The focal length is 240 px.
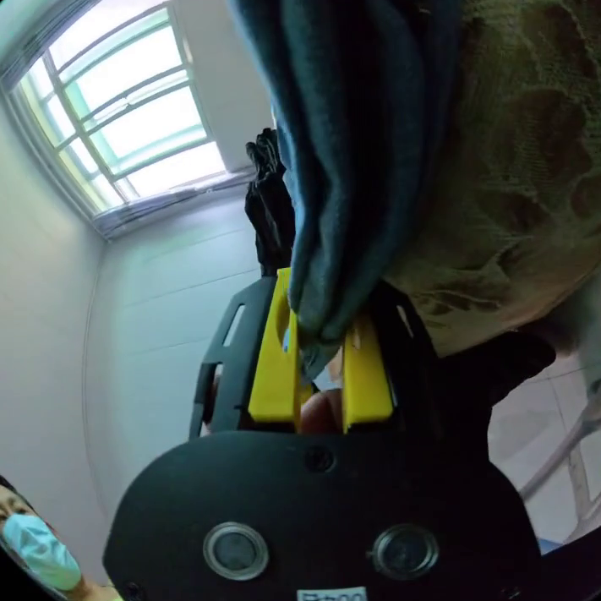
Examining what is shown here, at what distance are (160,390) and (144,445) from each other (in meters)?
0.672

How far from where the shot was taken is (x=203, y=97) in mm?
1754

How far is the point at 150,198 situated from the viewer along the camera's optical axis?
2.648 metres

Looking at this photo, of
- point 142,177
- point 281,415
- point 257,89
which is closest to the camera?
point 281,415

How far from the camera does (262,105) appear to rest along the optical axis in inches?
76.24

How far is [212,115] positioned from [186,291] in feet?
6.329

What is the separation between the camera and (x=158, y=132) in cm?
204.9

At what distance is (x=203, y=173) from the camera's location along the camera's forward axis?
2711 mm

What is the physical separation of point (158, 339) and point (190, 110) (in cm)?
250.0

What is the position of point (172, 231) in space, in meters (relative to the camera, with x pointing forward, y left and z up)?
(2.891, 1.758, 0.901)

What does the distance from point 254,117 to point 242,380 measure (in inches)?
111.53

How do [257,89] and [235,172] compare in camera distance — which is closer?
[257,89]

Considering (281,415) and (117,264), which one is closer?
(281,415)

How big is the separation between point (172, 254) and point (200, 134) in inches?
58.16

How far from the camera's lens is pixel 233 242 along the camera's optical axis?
264.2 cm

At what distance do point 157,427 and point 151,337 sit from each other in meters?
0.961

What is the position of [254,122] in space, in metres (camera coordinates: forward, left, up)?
(2.110, 0.548, 1.904)

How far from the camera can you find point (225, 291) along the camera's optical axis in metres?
2.442

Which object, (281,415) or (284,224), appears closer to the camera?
(281,415)

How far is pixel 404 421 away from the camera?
2.27 inches

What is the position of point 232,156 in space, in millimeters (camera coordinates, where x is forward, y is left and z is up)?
(2483, 865, 1698)

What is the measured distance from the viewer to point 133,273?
9.026ft

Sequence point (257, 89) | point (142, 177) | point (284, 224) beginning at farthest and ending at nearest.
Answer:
point (142, 177) → point (257, 89) → point (284, 224)
